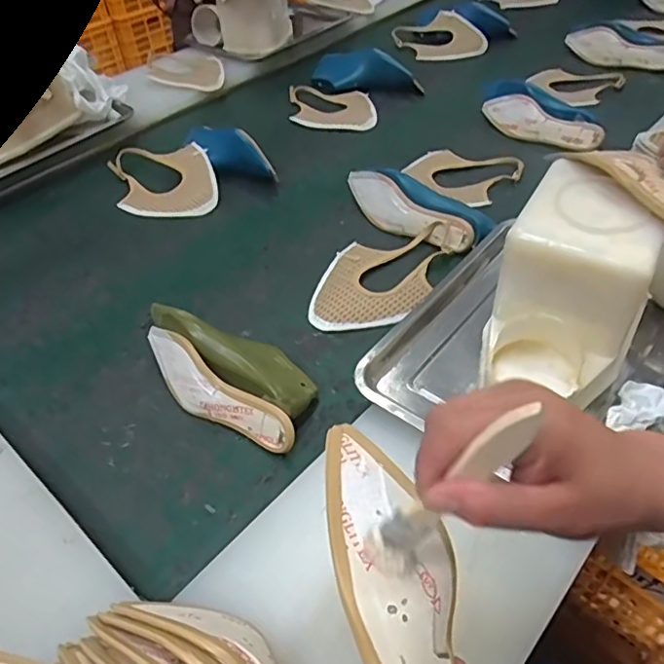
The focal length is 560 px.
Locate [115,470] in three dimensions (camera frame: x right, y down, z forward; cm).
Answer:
(-24.2, 15.5, 62.5)

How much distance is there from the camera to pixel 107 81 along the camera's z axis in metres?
1.372

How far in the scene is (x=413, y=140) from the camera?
1.222 metres

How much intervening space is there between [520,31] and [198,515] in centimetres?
154.4

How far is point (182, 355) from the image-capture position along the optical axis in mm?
675

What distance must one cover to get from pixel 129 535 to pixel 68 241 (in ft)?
1.978

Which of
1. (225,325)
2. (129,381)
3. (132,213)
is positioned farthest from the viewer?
(132,213)

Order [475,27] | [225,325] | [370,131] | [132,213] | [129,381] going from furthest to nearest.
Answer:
[475,27]
[370,131]
[132,213]
[225,325]
[129,381]

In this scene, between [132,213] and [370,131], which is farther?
[370,131]

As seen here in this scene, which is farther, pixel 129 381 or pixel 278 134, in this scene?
pixel 278 134

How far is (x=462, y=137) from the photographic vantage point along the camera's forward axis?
47.78 inches

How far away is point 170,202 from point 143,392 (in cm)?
44.3

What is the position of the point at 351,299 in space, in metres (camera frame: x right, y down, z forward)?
(0.028, -0.046, 0.794)

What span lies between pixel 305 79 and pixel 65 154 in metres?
0.594

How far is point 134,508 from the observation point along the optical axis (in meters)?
0.588

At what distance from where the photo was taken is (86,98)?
1159 mm

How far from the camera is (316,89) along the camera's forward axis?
1357 millimetres

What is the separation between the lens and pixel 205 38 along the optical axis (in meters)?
1.503

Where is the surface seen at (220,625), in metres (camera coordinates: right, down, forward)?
(-0.084, 0.222, 0.423)

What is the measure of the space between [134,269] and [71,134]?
0.455 meters

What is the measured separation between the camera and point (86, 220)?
40.15 inches

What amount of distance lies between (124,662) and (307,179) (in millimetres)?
843
